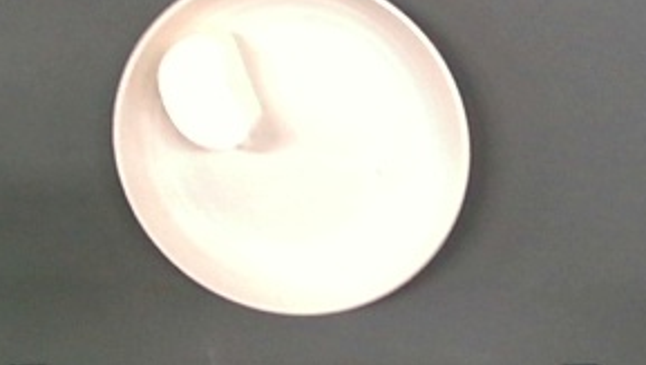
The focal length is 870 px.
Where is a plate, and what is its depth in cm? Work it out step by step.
Location: (307, 220)
Opposite edges: (163, 13), (419, 269)
Apparent size = √((419 - 163)² + (269 - 13)²) = 362 px
True size ≈ 19.6 cm
Distance = focal length · true size / apparent size = 870 · 19.6 / 362 = 47.1 cm
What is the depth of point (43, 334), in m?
0.544
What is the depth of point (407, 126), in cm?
47.1
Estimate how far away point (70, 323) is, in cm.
54.0
